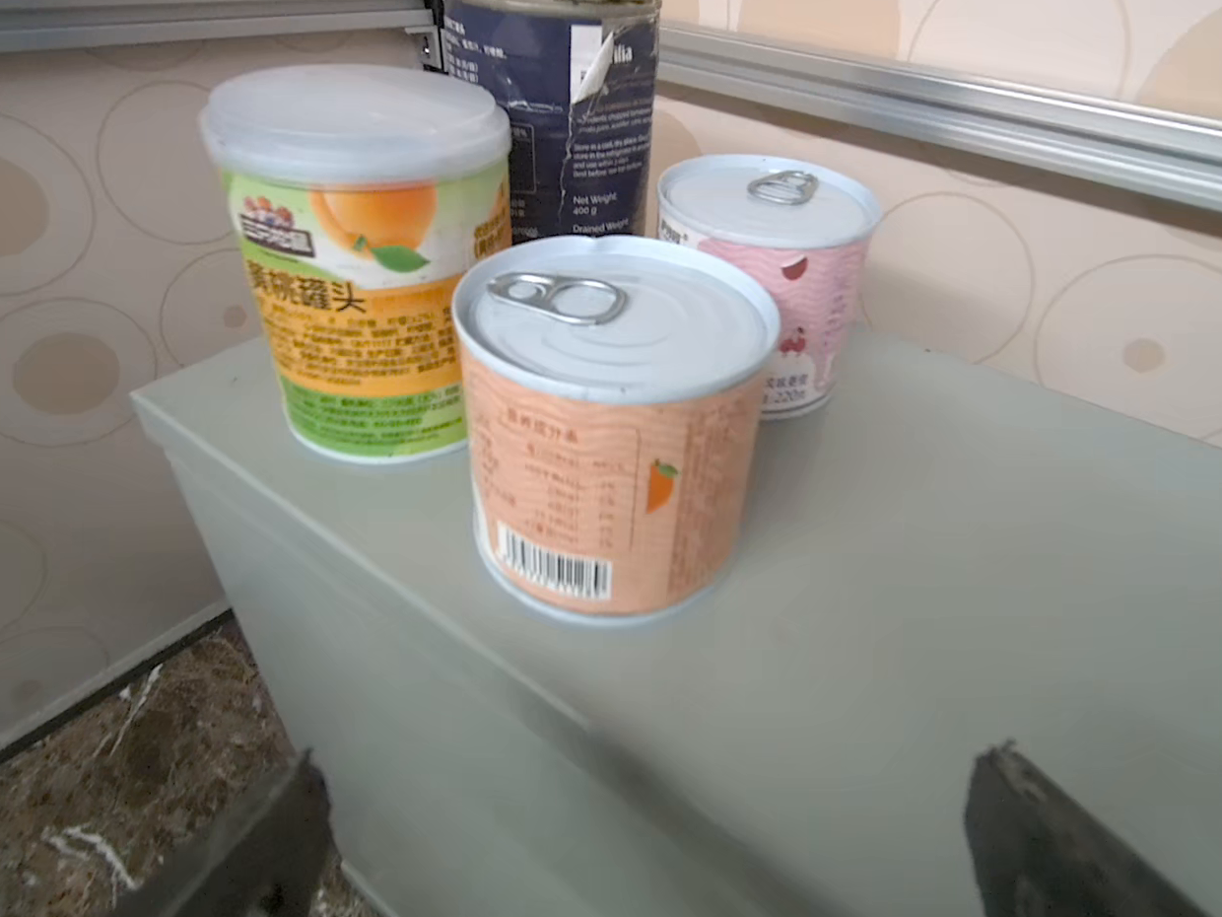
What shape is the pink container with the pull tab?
It is a short cylinder with a round, flat top.
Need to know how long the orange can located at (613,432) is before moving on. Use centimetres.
9.3 centimetres
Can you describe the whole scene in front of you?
Four cans with printed labels stand close together on a grey-green surface near a wall with a circle pattern. Two dark gripper fingers show at the bottom of the view, and there is a brown marbled surface at the lower left.
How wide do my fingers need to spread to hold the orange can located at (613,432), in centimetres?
6.3 centimetres
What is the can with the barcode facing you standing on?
A grey-green surface
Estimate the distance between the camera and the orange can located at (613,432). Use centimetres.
12.9 centimetres
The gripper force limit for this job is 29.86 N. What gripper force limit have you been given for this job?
The gripper force limit is 29.86 N.
